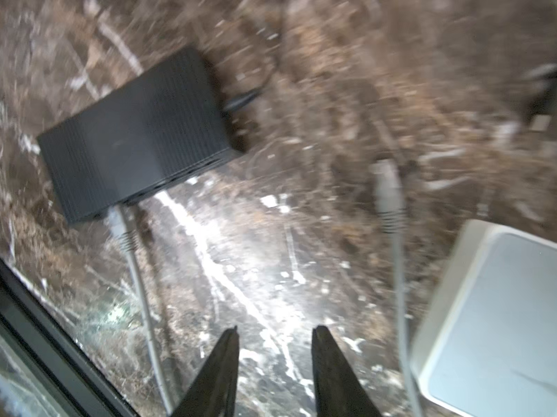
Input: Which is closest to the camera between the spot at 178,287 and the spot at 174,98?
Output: spot at 174,98
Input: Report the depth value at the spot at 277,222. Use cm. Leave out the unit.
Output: 17.0
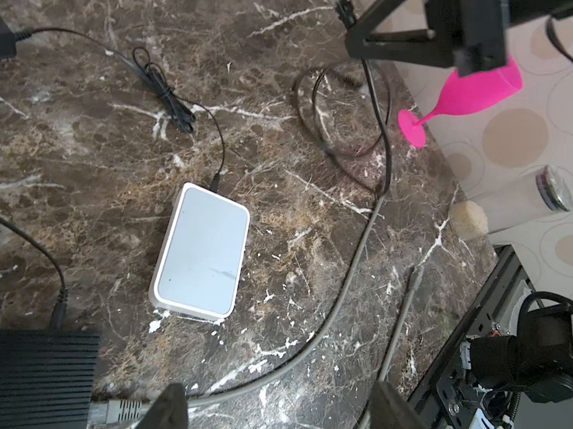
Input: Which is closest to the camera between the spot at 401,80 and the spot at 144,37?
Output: spot at 144,37
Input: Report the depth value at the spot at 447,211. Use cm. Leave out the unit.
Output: 58.0
